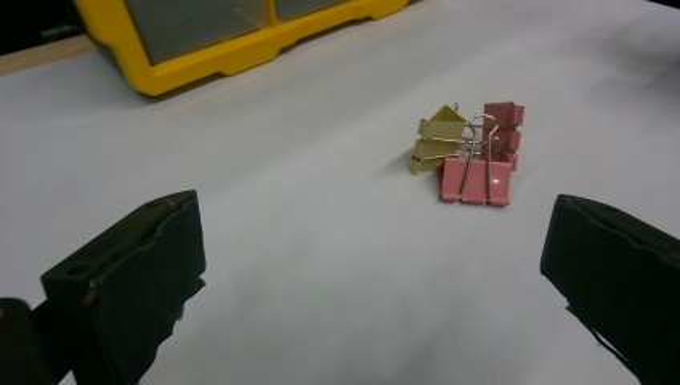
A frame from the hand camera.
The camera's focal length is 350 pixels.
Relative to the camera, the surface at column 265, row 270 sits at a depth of 19.1cm.
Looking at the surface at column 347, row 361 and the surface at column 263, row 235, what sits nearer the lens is the surface at column 347, row 361.
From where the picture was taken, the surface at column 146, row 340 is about 6.6cm away.
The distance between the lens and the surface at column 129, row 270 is 6.2cm.
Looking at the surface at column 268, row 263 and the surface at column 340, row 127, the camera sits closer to the surface at column 268, row 263.
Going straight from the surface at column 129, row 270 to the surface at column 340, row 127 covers 22.3cm.
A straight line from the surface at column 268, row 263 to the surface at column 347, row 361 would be 6.6cm long.
